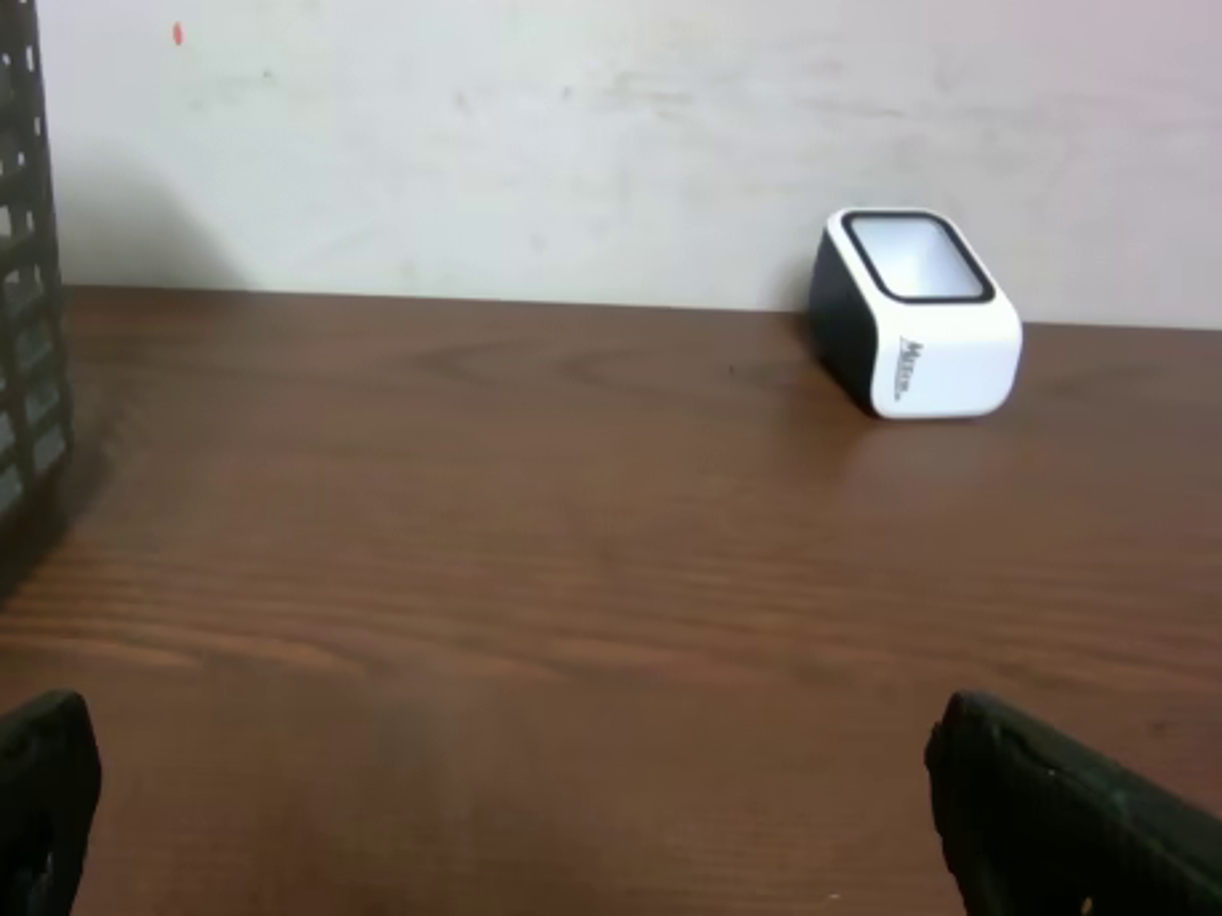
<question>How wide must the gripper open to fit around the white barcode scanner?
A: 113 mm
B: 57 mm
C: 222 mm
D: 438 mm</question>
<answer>A</answer>
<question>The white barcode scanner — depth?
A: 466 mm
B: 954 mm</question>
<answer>A</answer>
